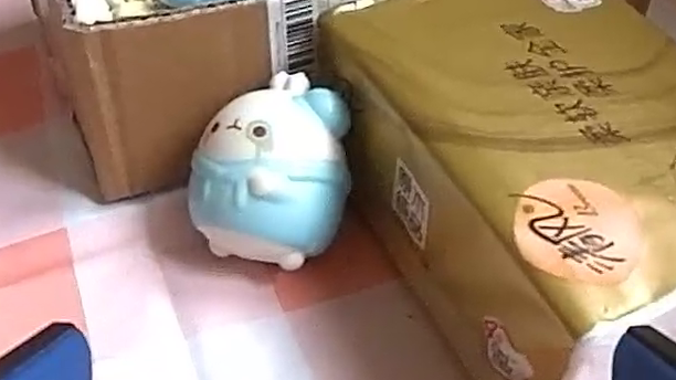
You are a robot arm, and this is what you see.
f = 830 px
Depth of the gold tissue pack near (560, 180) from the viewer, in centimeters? Maybe 18.7 cm.
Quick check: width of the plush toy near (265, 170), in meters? Maybe 0.043 m.
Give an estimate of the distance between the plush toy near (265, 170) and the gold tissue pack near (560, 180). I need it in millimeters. Estimated: 77 mm.
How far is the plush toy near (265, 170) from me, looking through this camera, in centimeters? Maybe 21.6 cm.
